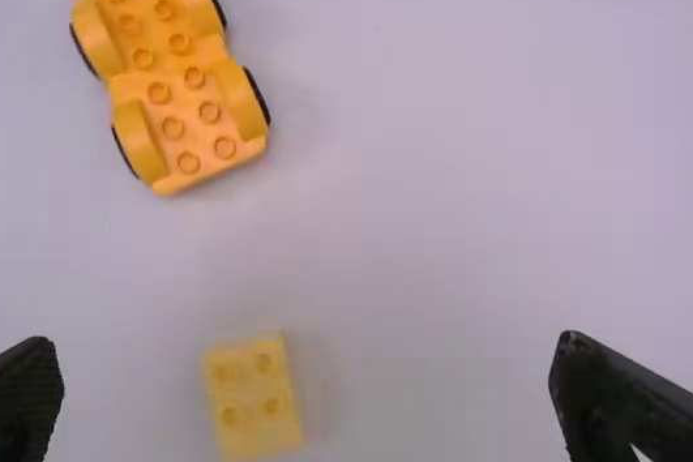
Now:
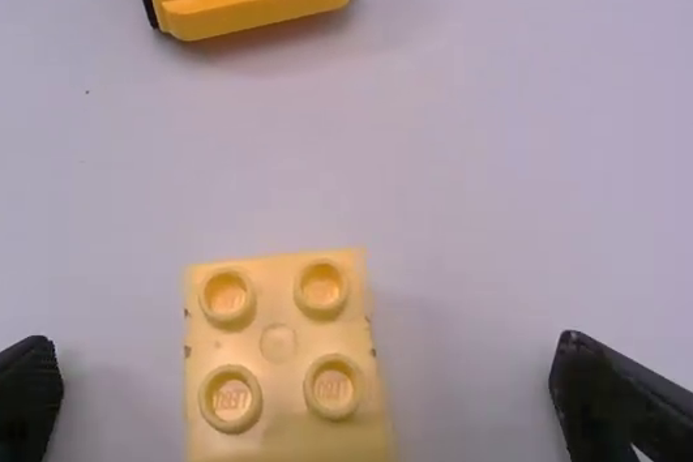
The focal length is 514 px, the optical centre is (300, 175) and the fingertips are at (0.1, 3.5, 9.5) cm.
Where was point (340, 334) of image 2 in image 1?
[274, 384]
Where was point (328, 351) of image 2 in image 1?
[270, 393]
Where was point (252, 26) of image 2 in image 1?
[208, 179]
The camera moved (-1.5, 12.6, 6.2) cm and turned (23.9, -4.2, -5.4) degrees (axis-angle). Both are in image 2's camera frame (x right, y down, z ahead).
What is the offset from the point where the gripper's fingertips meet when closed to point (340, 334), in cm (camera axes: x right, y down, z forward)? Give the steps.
In image 1: (274, 384)
Lens distortion: small
With the camera's turn undone = (274, 384) rotated by (-23.9, 4.2, 5.4) degrees = (271, 703)
Disparity in y = 703 - 334 = 369 px
Pixels from centre = 703 - 175 = 528 px
Depth = (focal length · move down - pixels from centre · move ahead) / disparity = (514 · 12.6 - 528 · 6.2) / 369 = (6476.4 - 3273.6) / 369 = 3202.8 / 369 = 8.7 cm
Right of the camera = (x - centre x) · depth / focal length = (340 - 300) · 8.7 / 514 = 0.7 cm
Down from the camera = (y - centre y) · depth / focal length = (334 - 175) · 8.7 / 514 = 2.7 cm
From the fingertips = (right, down, depth) - fingertips = (0.7, 2.7, 8.7) - (0.1, 3.5, 9.5) = (0.6, -0.8, -0.8) cm
Between the fingers? maybe
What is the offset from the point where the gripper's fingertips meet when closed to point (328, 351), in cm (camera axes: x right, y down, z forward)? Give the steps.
In image 1: (270, 393)
Lens distortion: small
With the camera's turn undone = (270, 393) rotated by (-23.9, 4.2, 5.4) degrees = (265, 718)
Disparity in y = 718 - 351 = 367 px
Pixels from centre = 718 - 175 = 543 px
Depth = (focal length · move down - pixels from centre · move ahead) / disparity = (514 · 12.6 - 543 · 6.2) / 367 = (6476.4 - 3366.6) / 367 = 3109.8 / 367 = 8.5 cm
Right of the camera = (x - centre x) · depth / focal length = (328 - 300) · 8.5 / 514 = 0.5 cm
Down from the camera = (y - centre y) · depth / focal length = (351 - 175) · 8.5 / 514 = 2.9 cm
From the fingertips = (right, down, depth) - fingertips = (0.5, 2.9, 8.5) - (0.1, 3.5, 9.5) = (0.4, -0.6, -1.0) cm
Between the fingers? yes
